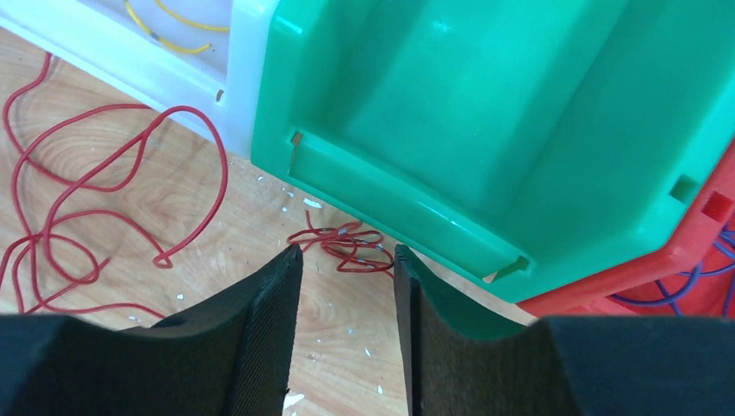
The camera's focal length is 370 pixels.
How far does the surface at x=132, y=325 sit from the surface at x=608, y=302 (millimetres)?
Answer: 213
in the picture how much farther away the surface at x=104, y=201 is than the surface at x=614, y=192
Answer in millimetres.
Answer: 58
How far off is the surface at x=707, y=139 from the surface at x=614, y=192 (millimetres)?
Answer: 26
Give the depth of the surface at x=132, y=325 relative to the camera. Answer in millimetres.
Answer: 184
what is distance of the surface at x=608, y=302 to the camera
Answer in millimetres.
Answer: 138
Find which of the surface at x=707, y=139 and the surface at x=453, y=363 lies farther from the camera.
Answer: surface at x=707, y=139
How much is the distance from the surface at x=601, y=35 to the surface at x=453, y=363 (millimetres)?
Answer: 176
